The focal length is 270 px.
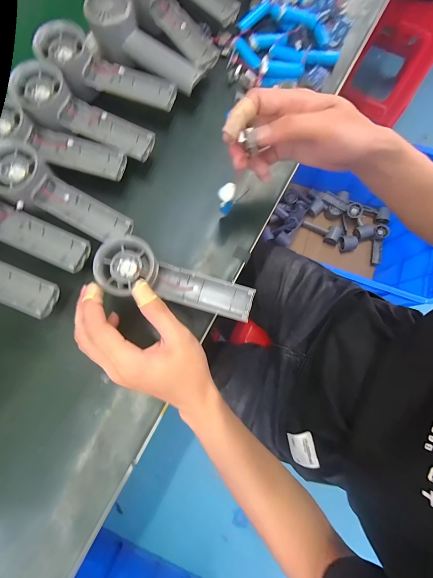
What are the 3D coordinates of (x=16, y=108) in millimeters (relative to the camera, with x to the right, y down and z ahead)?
(-216, -195, 287)

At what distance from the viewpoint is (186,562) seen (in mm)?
897

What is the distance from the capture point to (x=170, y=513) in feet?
3.218

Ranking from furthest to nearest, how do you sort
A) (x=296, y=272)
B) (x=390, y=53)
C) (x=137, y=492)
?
(x=390, y=53) → (x=137, y=492) → (x=296, y=272)

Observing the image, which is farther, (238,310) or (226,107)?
(226,107)

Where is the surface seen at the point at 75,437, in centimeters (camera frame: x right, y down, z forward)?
(-14.7, 15.4, 27.6)

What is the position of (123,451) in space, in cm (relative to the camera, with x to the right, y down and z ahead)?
(-9.8, 17.0, 27.8)

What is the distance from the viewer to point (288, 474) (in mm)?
307

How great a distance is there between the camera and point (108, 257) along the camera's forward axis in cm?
26.2

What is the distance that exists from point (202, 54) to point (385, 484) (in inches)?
20.91

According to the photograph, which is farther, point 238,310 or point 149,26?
point 149,26

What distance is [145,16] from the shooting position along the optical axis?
333 millimetres

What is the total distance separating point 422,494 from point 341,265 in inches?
37.61

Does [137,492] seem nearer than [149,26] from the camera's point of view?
No

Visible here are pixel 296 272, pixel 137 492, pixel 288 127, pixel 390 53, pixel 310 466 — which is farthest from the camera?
pixel 390 53

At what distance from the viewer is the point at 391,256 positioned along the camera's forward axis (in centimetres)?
97.8

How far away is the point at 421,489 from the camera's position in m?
0.231

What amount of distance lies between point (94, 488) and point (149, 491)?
0.929 meters

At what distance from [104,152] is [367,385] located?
44.6cm

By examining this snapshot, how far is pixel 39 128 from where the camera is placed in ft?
0.995

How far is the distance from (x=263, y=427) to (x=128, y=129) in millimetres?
481

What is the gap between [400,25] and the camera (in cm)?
89.4

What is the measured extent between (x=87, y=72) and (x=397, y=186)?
0.379 m
